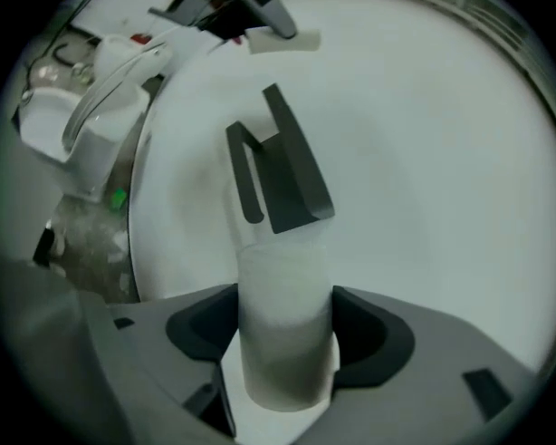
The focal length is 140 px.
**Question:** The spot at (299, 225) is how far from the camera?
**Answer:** approx. 20.2 centimeters

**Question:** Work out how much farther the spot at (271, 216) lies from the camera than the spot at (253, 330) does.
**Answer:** approx. 15.1 centimeters

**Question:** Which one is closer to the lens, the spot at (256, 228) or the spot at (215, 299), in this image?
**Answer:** the spot at (215, 299)

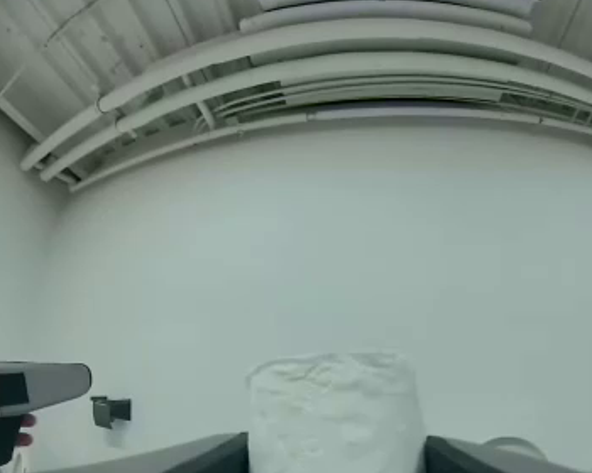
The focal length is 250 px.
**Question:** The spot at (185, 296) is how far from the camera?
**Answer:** approx. 115.5 centimeters

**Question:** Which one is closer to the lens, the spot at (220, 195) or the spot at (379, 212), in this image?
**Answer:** the spot at (379, 212)

